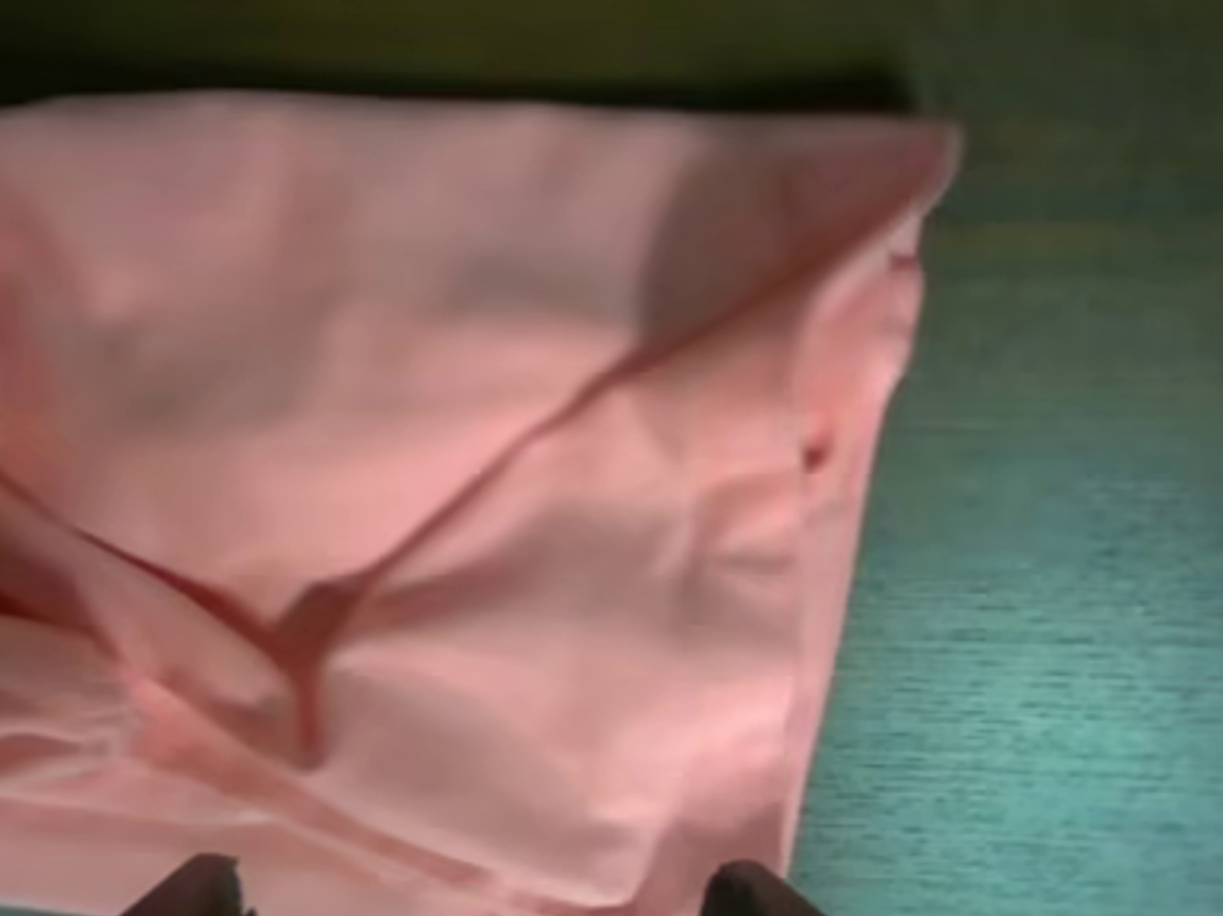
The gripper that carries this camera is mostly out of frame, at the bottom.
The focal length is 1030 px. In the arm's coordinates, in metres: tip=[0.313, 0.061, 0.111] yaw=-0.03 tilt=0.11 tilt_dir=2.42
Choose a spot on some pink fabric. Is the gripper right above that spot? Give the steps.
Pink fabric: pixel (153, 478)
Spot straight below the gripper: (521, 531)
Error right in the picture: about -0.069 m
Error up in the picture: about 0.009 m
Picture right, in the arm's axes = (cos(yaw), sin(yaw)) = (cos(-0.03), sin(-0.03)) = (1.000, -0.030)
Picture up, in the arm's axes = (-sin(yaw), cos(yaw)) = (0.030, 1.000)
Move = error right * picture right + error up * picture up = -0.069 * (1.000, -0.030) + 0.009 * (0.030, 1.000) = (-0.069, 0.011) m
New position = tip + move = (0.313, 0.061) + (-0.069, 0.011) = (0.244, 0.072) m
Length of the move = sqrt((-0.069)^2 + 0.011^2) = 0.070 m
Lined up (within 0.02 m)? 0.070 >= 0.02, so no
